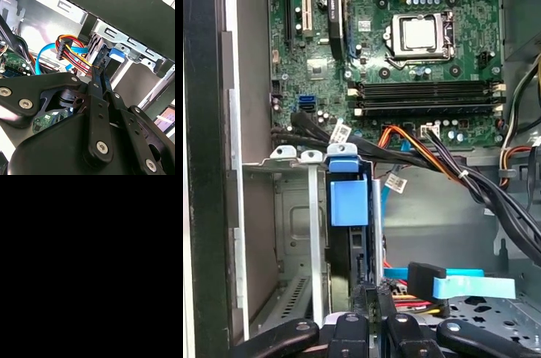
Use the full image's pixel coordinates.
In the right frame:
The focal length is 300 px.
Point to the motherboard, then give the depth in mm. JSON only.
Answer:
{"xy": [412, 68], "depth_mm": 313}

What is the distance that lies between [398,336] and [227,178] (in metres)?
0.116

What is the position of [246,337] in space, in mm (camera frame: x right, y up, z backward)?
(-64, -88, -159)

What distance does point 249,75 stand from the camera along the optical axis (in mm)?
240

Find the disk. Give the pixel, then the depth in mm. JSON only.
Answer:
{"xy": [347, 201], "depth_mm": 170}

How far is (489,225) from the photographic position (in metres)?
0.332

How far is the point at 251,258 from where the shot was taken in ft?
0.751

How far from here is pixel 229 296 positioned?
0.155 metres

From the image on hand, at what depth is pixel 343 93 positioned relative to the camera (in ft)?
1.019

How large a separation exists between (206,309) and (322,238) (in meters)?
0.071

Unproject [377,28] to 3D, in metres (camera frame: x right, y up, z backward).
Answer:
(0.016, 0.159, -0.313)

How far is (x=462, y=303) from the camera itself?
27.6 cm

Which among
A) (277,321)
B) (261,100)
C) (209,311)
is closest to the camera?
(209,311)

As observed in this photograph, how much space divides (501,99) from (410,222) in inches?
6.16

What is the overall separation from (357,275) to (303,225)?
0.518ft

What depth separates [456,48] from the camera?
315mm

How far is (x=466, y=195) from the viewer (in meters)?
0.331

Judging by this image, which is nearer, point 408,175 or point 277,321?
point 277,321

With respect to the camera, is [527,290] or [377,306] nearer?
[377,306]
